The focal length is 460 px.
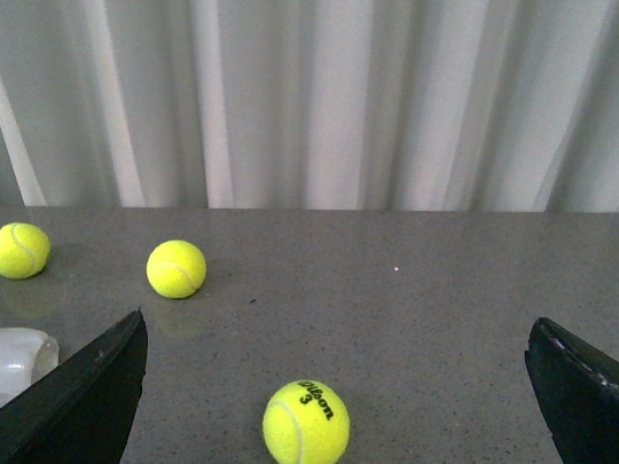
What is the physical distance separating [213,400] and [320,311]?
0.162 metres

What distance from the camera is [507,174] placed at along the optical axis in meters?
0.751

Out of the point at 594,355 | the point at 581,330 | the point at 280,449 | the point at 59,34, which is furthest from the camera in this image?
the point at 59,34

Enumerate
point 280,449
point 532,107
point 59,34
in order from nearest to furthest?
1. point 280,449
2. point 59,34
3. point 532,107

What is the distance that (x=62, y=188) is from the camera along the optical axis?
2.325ft

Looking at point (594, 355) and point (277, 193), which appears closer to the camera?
point (594, 355)

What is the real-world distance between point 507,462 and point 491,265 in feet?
0.963

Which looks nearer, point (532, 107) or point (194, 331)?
point (194, 331)

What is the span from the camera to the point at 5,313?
0.499 m

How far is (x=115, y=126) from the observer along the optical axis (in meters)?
0.646

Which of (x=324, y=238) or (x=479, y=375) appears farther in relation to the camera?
(x=324, y=238)

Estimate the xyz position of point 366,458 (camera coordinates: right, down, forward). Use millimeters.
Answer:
(46, 184, 373)

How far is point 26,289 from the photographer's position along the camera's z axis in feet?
1.756

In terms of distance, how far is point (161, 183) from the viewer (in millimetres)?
712

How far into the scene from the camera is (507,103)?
0.696 m

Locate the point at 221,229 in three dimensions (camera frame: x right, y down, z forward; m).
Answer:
(-0.129, -0.003, 0.668)

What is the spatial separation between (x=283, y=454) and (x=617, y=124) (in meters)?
0.688

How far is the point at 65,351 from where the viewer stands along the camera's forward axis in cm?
45.7

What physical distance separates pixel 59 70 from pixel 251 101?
275 mm

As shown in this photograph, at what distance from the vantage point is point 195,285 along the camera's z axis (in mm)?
523

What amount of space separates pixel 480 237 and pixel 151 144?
1.662 feet

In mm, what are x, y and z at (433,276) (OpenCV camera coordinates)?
(159, 57, 592)

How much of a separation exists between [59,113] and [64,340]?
360 millimetres
